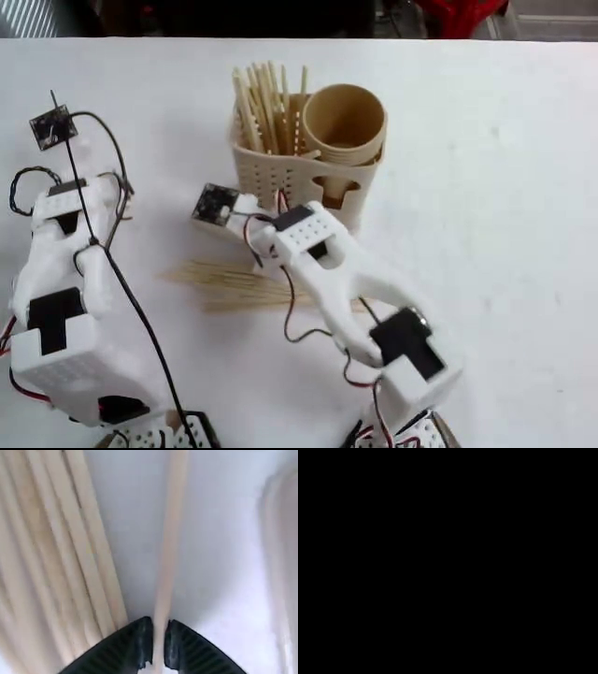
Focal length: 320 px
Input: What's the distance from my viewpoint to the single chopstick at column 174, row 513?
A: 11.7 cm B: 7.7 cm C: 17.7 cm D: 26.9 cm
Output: A
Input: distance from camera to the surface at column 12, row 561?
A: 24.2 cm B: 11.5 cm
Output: B
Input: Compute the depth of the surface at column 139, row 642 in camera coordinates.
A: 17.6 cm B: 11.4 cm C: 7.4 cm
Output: B
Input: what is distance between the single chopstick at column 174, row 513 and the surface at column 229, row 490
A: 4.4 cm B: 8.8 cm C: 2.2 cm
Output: C
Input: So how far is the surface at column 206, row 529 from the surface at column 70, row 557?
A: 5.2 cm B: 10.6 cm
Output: A
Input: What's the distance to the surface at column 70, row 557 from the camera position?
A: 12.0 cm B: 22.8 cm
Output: A
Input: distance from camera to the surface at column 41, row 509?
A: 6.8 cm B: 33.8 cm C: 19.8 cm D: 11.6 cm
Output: D
